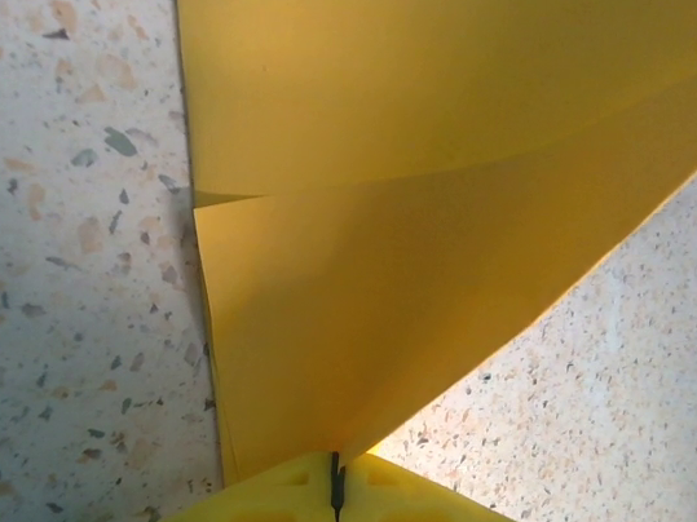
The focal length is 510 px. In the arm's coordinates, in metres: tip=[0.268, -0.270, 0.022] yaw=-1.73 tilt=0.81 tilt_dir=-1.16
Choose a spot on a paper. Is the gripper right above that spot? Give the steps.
Paper: pixel (419, 156)
Spot straight below the gripper: (302, 461)
Error right in the image ≈ 0.028 m
Error up in the image ≈ 0.063 m
Image right, in the arm's axes = (cos(yaw), sin(yaw)) = (cos(-1.73), sin(-1.73)) = (-0.159, -0.987)
Image up, in the arm's axes = (-sin(yaw), cos(yaw)) = (0.987, -0.159)
Move = error right × image right + error up × image up = 0.028 × (-0.159, -0.987) + 0.063 × (0.987, -0.159) = (0.058, -0.038) m
New position = tip + move = (0.268, -0.270) + (0.058, -0.038) = (0.326, -0.308) m
Distance to move = √(0.058² + (-0.038)²) = 0.069 m
Lined up (within 0.02 m)? 0.069 ≥ 0.02, so no
